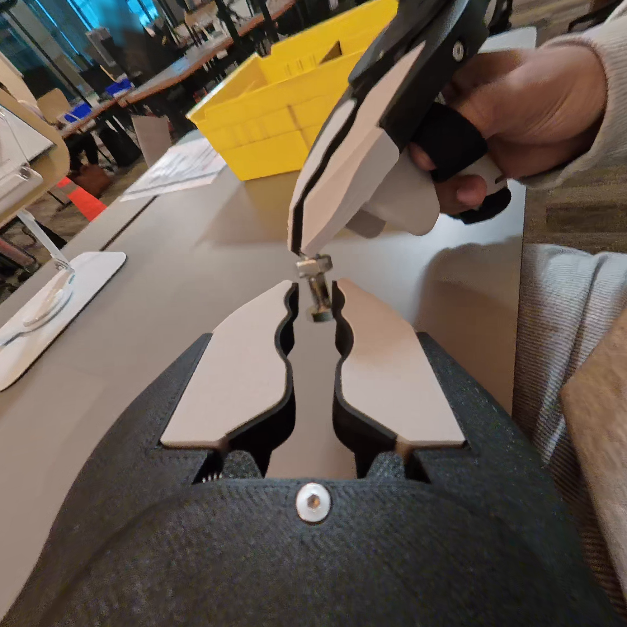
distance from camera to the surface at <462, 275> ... 20.1 centimetres
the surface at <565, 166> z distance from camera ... 16.5 centimetres
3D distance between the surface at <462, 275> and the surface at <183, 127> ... 271.5 centimetres
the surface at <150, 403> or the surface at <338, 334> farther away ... The surface at <338, 334>
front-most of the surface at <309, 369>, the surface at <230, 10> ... The surface at <309, 369>
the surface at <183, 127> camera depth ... 222.8 centimetres
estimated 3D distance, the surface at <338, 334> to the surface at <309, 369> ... 10.5 centimetres
